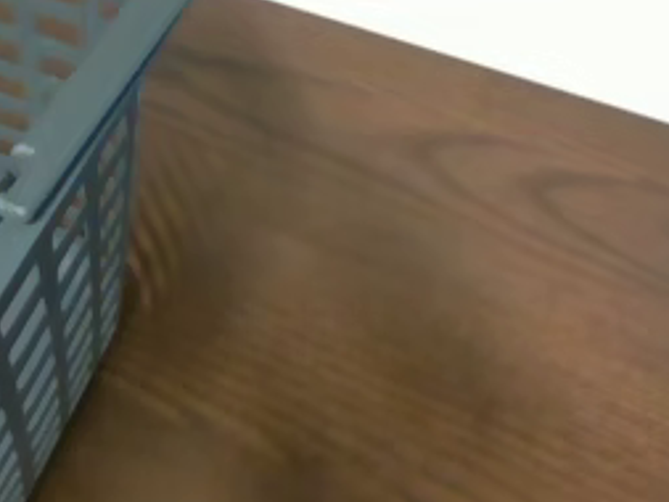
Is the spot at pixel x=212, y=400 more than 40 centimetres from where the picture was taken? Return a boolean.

True

